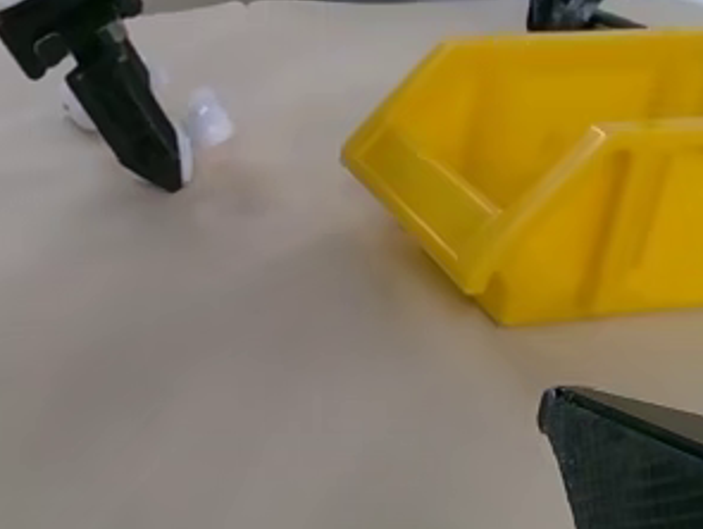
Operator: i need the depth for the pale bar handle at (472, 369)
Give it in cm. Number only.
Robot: not in frame
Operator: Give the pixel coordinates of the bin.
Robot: (646, 175)
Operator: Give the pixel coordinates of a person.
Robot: not in frame
